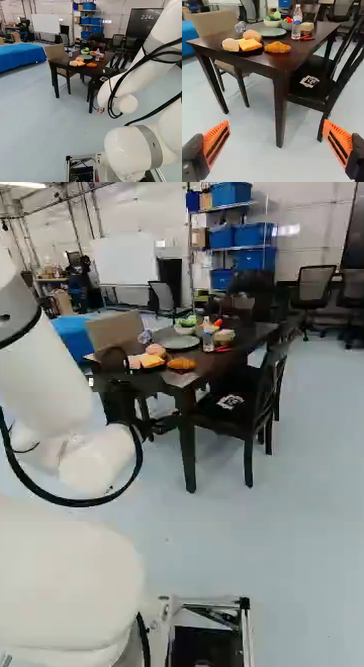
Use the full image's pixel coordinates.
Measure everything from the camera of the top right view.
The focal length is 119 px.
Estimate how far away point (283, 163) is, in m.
0.887
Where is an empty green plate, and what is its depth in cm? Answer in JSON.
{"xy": [272, 32], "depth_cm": 94.3}
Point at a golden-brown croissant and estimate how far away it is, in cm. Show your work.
Location: (277, 47)
Edges: (264, 47), (291, 47)
Apparent size = 291 - 264 = 27 px
Actual size ≈ 14.4 cm
Distance = focal length * actual size / apparent size = 119 * 14.4 / 27 = 63.5 cm
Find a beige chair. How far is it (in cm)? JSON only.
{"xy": [214, 23], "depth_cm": 102.0}
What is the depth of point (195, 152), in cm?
11.1
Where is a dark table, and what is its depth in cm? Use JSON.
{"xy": [287, 61], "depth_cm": 55.0}
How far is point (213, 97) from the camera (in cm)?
144.0
